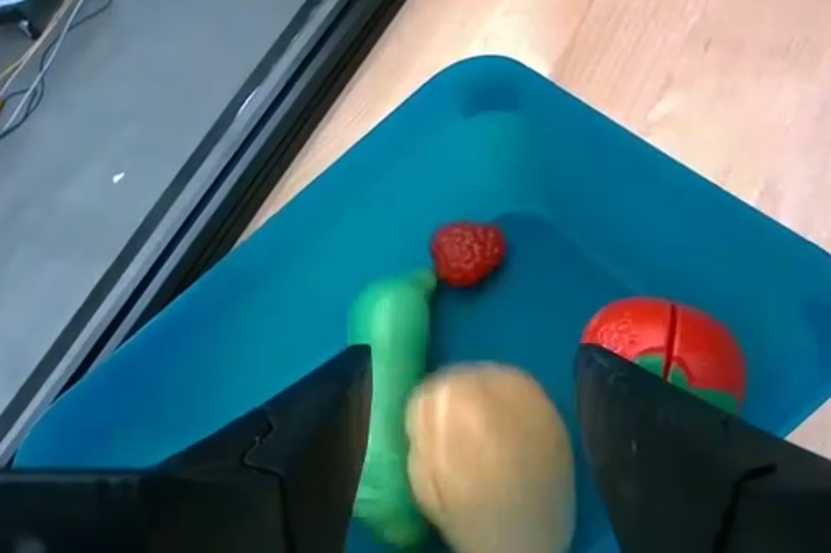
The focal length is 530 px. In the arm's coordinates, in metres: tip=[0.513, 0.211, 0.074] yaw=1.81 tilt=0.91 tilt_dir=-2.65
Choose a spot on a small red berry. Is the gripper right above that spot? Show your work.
Small red berry: pixel (467, 251)
Spot straight below the gripper: (503, 407)
Error right in the image ≈ -0.013 m
Error up in the image ≈ 0.062 m
Image right, in the arm's axes = (cos(yaw), sin(yaw)) = (cos(1.81), sin(1.81)) = (-0.237, 0.972)
Image up, in the arm's axes = (-sin(yaw), cos(yaw)) = (-0.972, -0.237)
Move = error right · image right + error up · image up = -0.013 · (-0.237, 0.972) + 0.062 · (-0.972, -0.237) = (-0.057, -0.027) m
Goal = tip + move = (0.513, 0.211) + (-0.057, -0.027) = (0.456, 0.184) m
Distance to move = √((-0.057)² + (-0.027)²) = 0.063 m
Lined up (within 0.02 m)? 0.063 ≥ 0.02, so no
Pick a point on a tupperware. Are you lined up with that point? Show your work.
Tupperware: pixel (752, 274)
Spot straight below the gripper: (503, 407)
Error right in the image ≈ 0.059 m
Error up in the image ≈ 0.020 m
Image right, in the arm's axes = (cos(yaw), sin(yaw)) = (cos(1.81), sin(1.81)) = (-0.237, 0.972)
Image up, in the arm's axes = (-sin(yaw), cos(yaw)) = (-0.972, -0.237)
Move = error right · image right + error up · image up = 0.059 · (-0.237, 0.972) + 0.020 · (-0.972, -0.237) = (-0.033, 0.053) m
Goal = tip + move = (0.513, 0.211) + (-0.033, 0.053) = (0.480, 0.264) m
Distance to move = √((-0.033)² + 0.053²) = 0.062 m
Lined up (within 0.02 m)? 0.062 ≥ 0.02, so no
